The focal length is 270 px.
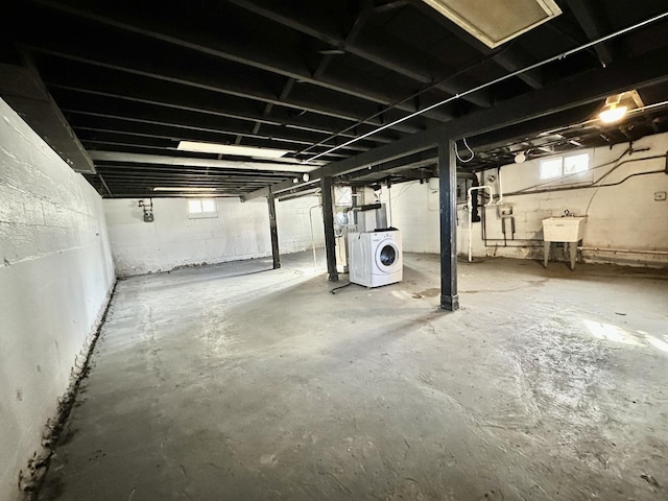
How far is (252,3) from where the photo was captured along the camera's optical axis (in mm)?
1234

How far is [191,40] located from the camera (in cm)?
145

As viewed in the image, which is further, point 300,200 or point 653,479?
point 300,200

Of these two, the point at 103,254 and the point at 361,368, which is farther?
the point at 103,254

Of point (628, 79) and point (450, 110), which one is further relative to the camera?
point (450, 110)

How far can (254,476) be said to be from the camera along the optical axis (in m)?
1.24

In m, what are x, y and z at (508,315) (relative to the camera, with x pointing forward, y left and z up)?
(3.01, -1.96, -0.73)

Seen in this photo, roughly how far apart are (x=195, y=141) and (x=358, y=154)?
2.30 metres

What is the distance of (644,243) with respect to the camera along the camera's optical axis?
4.67m

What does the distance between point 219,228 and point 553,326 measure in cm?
847

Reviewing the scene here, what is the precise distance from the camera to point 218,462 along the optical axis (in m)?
1.33

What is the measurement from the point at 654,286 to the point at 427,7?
4878 mm

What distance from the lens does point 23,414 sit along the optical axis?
132 centimetres

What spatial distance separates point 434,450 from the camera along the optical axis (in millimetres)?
1320

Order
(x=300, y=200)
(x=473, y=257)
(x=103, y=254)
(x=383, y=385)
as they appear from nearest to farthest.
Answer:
(x=383, y=385) < (x=103, y=254) < (x=473, y=257) < (x=300, y=200)

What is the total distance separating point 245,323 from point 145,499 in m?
2.13

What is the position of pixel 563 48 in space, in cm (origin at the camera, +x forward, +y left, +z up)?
(187, -160, 141)

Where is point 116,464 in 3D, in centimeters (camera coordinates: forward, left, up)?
(135, 109, -108)

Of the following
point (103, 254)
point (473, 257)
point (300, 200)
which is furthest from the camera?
point (300, 200)

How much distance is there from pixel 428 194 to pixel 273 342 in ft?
21.9

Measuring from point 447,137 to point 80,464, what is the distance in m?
3.86

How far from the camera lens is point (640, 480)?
1112 millimetres

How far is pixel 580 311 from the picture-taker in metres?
3.02
